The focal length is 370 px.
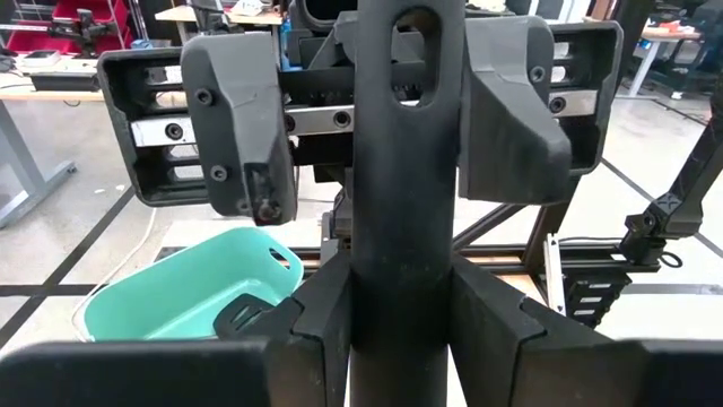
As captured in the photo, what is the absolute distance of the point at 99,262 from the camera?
192.2 centimetres

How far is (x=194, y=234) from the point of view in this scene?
31.28 inches

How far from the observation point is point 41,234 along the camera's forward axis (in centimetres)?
207.7

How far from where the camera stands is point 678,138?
3.70 meters

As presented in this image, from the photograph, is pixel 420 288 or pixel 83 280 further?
pixel 83 280

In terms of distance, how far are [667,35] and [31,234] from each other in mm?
6337

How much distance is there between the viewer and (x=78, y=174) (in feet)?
8.62

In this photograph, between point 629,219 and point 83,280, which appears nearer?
point 629,219

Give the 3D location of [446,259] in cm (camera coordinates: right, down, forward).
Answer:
(2.0, 1.3, 8.7)

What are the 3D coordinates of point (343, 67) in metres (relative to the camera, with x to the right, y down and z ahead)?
(-0.008, -0.052, 0.136)

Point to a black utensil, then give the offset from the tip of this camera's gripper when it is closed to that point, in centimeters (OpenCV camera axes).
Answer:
[398,170], offset (-0.3, -2.7, -2.9)

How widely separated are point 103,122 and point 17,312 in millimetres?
2315

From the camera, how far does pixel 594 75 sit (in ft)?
0.47

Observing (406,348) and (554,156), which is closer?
(554,156)

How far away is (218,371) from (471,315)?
5.7 centimetres

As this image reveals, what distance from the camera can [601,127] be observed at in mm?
143

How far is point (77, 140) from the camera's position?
9.950 ft

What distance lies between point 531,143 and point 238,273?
65.5cm
